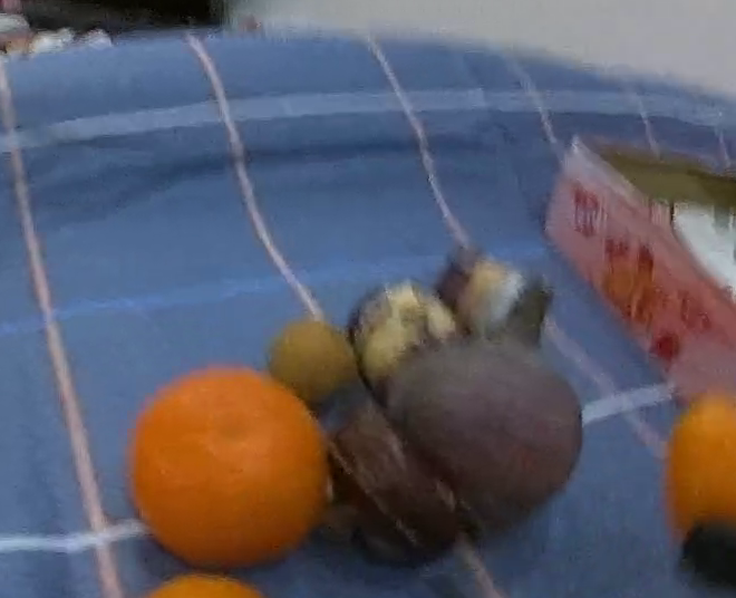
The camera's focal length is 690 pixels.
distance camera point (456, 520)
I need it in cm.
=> Close to 15.1cm.
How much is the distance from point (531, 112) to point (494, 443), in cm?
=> The distance is about 25.2cm.
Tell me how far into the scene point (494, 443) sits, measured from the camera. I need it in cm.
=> Estimated at 15.7cm.
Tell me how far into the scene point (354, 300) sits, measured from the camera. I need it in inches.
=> I'd estimate 10.0in.
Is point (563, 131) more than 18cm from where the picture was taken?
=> Yep.
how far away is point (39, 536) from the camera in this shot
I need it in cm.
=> Around 14.4cm.
